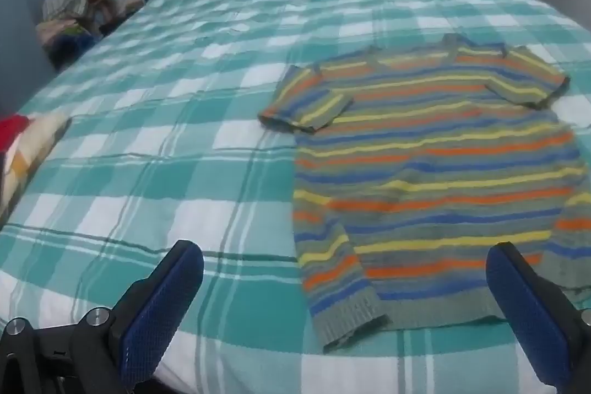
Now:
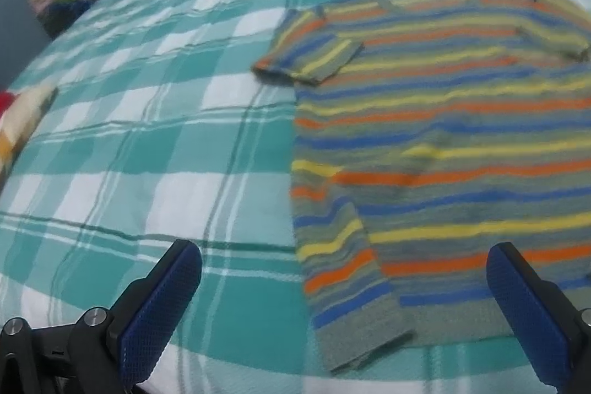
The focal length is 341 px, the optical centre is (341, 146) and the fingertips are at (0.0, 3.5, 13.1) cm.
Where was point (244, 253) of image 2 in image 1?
[254, 262]
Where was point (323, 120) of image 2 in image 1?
[318, 161]
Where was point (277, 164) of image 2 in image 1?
[280, 195]
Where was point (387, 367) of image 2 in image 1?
[368, 346]
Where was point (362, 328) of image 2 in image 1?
[348, 312]
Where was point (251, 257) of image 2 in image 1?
[260, 265]
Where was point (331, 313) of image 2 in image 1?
[325, 302]
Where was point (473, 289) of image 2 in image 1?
[438, 288]
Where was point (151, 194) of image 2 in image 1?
[171, 216]
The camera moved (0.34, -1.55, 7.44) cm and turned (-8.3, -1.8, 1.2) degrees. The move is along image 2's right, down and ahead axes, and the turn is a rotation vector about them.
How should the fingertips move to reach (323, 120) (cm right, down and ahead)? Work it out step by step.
In image 1: (318, 161)
Lens distortion: small
Corrected for the turn = (318, 161) rotated by (8.3, 1.8, -1.2) degrees = (328, 112)
Shift in y = 112 - 120 = -8 px, too small to triangulate
Estimated depth: about 32.7 cm
Right of the camera = (x - centre x) * depth / focal length = (323 - 341) * 32.7 / 341 = -1.7 cm
Down from the camera = (y - centre y) * depth / focal length = (120 - 146) * 32.7 / 341 = -2.5 cm
Offset = (right, down, depth) - fingertips = (-1.7, -2.5, 32.7) - (0.0, 3.5, 13.1) = (-1.7, -6.0, 19.6) cm
Between the fingers? no
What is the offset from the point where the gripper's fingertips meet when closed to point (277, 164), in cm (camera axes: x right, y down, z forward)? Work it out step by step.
In image 1: (280, 195)
Lens distortion: too large to triangulate
Estimated depth: about 30.3 cm
Right of the camera = (x - centre x) * depth / focal length = (277 - 341) * 30.3 / 341 = -5.7 cm
Down from the camera = (y - centre y) * depth / focal length = (164 - 146) * 30.3 / 341 = 1.6 cm
Offset = (right, down, depth) - fingertips = (-5.7, 1.6, 30.3) - (0.0, 3.5, 13.1) = (-5.7, -1.9, 17.2) cm
Between the fingers? no
